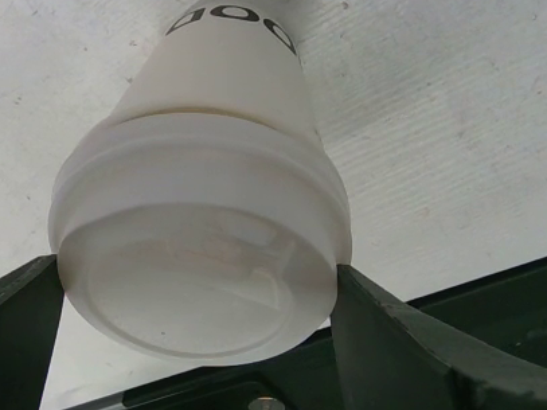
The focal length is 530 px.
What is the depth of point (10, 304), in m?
0.111
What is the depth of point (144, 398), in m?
0.447
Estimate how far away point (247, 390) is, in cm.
42.3
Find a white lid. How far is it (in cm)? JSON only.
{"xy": [198, 226], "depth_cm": 12.5}
